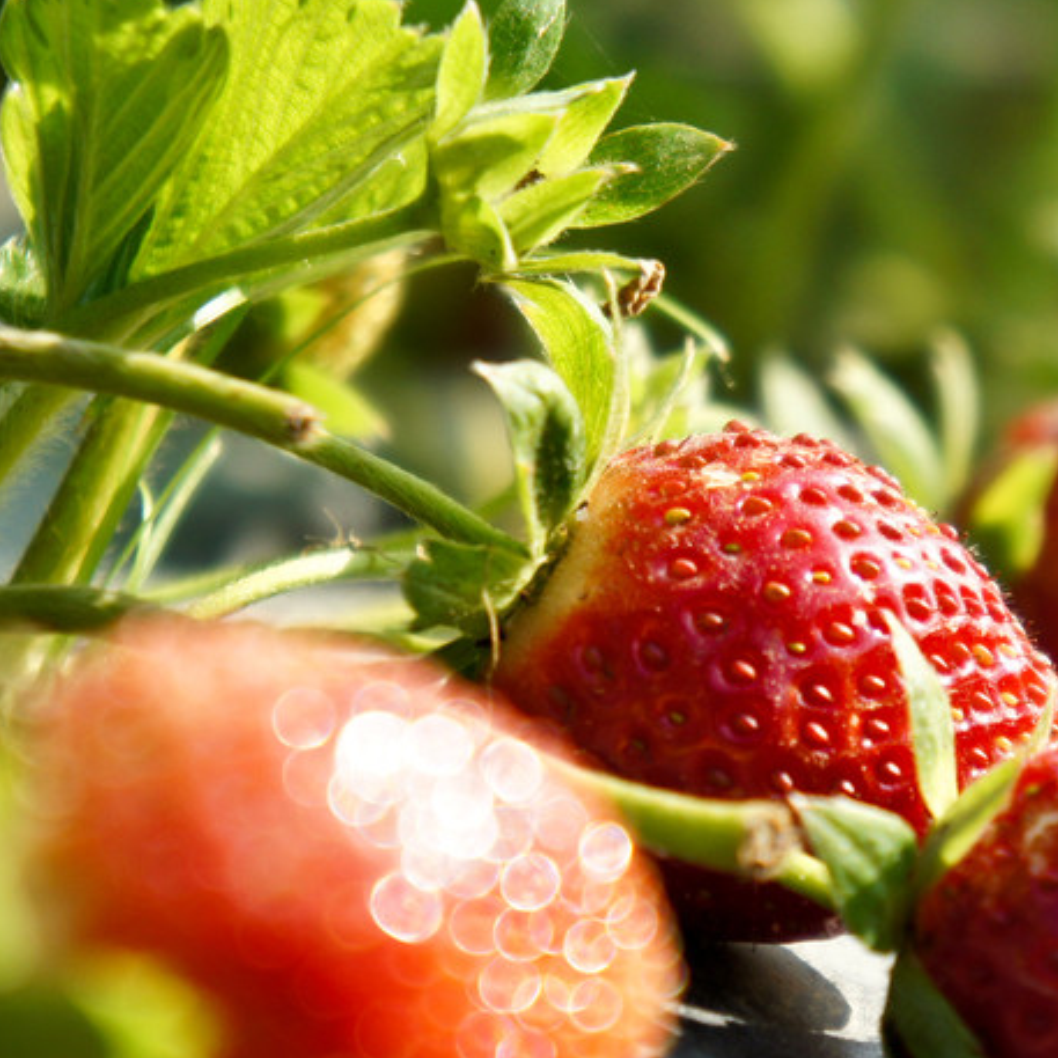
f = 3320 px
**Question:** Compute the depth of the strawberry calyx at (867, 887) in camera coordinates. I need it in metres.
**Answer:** Depth: 0.204 m.

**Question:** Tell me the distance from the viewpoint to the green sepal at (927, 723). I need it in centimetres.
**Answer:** Maybe 20.8 cm.

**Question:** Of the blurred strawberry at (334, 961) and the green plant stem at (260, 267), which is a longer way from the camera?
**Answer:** The green plant stem is the more distant one.

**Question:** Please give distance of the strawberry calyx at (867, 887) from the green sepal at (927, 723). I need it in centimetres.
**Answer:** Straight line: 1.2 cm.

